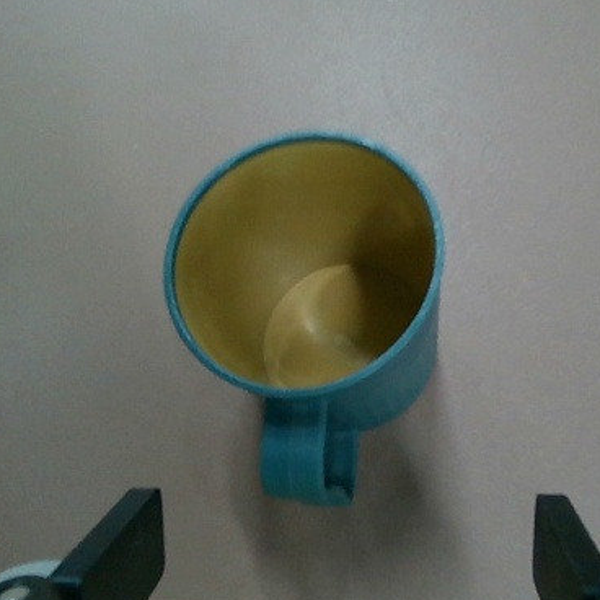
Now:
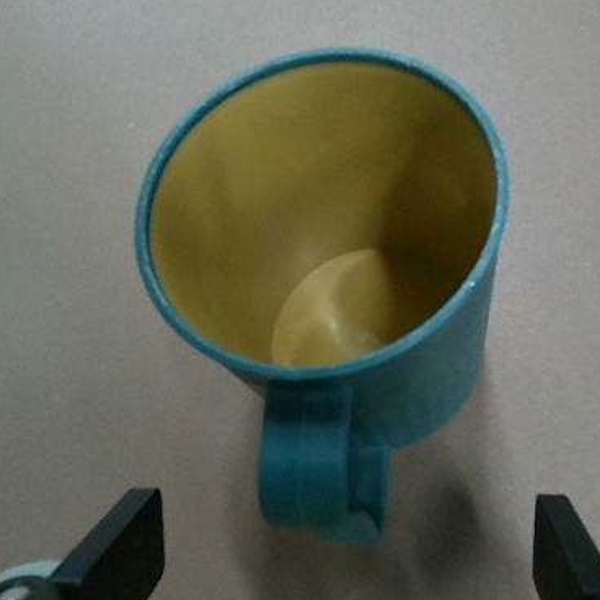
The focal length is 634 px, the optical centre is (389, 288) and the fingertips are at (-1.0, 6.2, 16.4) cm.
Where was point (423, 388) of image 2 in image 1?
[384, 392]
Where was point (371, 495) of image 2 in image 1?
[344, 468]
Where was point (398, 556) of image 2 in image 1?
[367, 518]
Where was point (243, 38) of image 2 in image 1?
[233, 63]
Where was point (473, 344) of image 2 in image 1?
[426, 356]
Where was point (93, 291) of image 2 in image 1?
[108, 295]
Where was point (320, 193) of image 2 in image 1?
[303, 228]
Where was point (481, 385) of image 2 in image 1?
[435, 381]
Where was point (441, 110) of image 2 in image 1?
[397, 181]
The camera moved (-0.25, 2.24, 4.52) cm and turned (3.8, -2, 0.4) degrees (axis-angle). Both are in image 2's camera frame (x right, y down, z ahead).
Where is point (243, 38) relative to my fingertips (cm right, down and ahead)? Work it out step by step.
In image 1: (233, 63)
Lens distortion: small
Corrected for the turn = (233, 63) rotated by (-3.8, 2, -0.4) degrees = (258, 112)
Shift in y = 112 - 38 = 74 px
Pixels from centre = 112 - 288 = -176 px
Depth = (focal length * move down - pixels from centre * move ahead) / shift = (634 * 2.24 - (-176) * 4.52) / 74 = (1420.16 - (-795.52)) / 74 = 2215.68 / 74 = 29.9 cm
Right of the camera = (x - centre x) * depth / focal length = (243 - 389) * 29.9 / 634 = -6.9 cm
Down from the camera = (y - centre y) * depth / focal length = (38 - 288) * 29.9 / 634 = -11.8 cm
Offset = (right, down, depth) - fingertips = (-6.9, -11.8, 29.9) - (-1.0, 6.2, 16.4) = (-5.9, -18.0, 13.5) cm
Would the fingertips close on that exact spot? no
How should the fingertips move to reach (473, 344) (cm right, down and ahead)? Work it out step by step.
In image 1: (426, 356)
Lens distortion: small
Corrected for the turn = (426, 356) rotated by (-3.8, 2, -0.4) degrees = (449, 399)
Shift in y = 399 - 344 = 55 px
Pixels from centre = 399 - 288 = 111 px
Depth = (focal length * move down - pixels from centre * move ahead) / shift = (634 * 2.24 - 111 * 4.52) / 55 = (1420.16 - 501.72) / 55 = 918.44 / 55 = 16.7 cm
Right of the camera = (x - centre x) * depth / focal length = (473 - 389) * 16.7 / 634 = 2.2 cm
Down from the camera = (y - centre y) * depth / focal length = (344 - 288) * 16.7 / 634 = 1.5 cm
Offset = (right, down, depth) - fingertips = (2.2, 1.5, 16.7) - (-1.0, 6.2, 16.4) = (3.2, -4.7, 0.3) cm
Would the fingertips close on that exact spot? no
